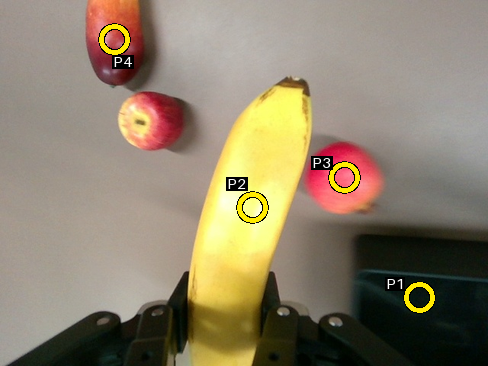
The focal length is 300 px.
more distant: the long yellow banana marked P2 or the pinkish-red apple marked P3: The pinkish-red apple.
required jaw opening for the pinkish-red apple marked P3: 7.9 centimetres.
